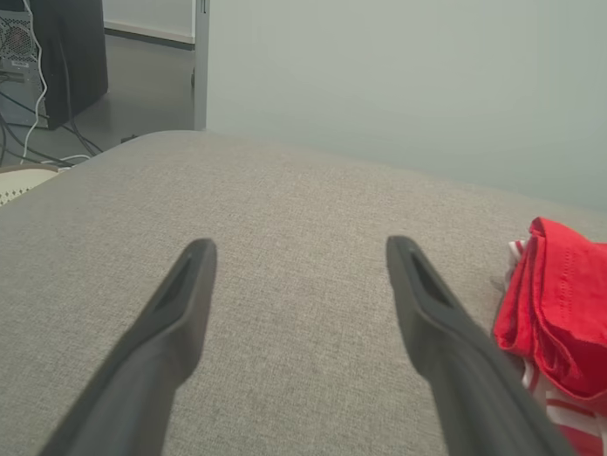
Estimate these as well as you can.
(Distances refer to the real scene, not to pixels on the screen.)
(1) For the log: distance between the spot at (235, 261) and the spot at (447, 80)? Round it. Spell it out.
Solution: fifty-eight centimetres
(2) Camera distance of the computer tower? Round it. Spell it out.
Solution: one hundred twenty-two centimetres
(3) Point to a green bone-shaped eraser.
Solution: no green bone-shaped eraser in this image
